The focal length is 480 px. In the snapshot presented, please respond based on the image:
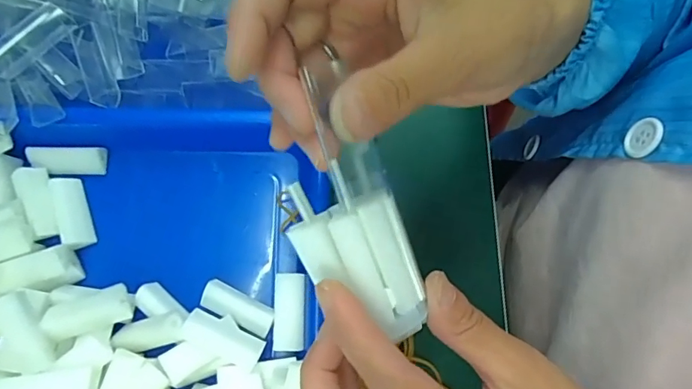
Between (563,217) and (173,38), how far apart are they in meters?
0.28

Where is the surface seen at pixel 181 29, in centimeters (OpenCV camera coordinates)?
(-11.1, -11.1, 32.0)

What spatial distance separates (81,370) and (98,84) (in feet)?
0.59

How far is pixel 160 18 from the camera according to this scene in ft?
1.05

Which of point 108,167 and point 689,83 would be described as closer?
point 689,83

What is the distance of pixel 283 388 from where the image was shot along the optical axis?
0.26 metres

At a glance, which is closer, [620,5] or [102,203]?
[620,5]

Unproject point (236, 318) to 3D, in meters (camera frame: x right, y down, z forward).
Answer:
(-0.066, 0.074, 0.287)

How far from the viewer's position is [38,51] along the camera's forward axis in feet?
1.02

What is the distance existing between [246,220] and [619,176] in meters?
0.22

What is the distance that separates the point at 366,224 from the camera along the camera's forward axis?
0.18 m

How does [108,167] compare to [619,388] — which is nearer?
[619,388]

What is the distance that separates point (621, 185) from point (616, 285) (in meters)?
0.05

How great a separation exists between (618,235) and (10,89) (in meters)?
0.36

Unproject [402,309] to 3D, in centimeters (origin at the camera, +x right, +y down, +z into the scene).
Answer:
(2.2, 4.4, 18.3)

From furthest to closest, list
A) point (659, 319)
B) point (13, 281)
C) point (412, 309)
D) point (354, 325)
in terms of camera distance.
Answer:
1. point (13, 281)
2. point (659, 319)
3. point (412, 309)
4. point (354, 325)

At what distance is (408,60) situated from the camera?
16.1cm

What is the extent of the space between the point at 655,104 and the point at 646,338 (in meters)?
0.11

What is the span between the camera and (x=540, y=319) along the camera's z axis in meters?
0.31

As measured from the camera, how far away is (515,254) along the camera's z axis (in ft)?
1.11

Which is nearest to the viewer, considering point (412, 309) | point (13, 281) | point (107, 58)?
point (412, 309)

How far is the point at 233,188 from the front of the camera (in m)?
0.32

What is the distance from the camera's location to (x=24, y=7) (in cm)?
30.5
